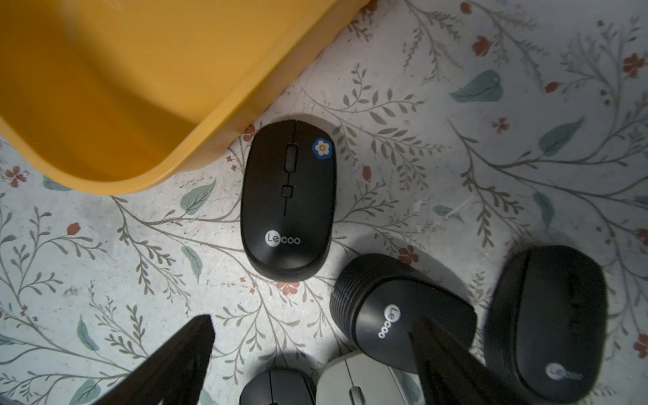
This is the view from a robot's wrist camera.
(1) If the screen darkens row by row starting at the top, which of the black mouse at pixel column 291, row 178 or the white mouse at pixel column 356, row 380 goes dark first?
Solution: the black mouse
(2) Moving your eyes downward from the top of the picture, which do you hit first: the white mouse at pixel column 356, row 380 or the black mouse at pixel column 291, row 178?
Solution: the black mouse
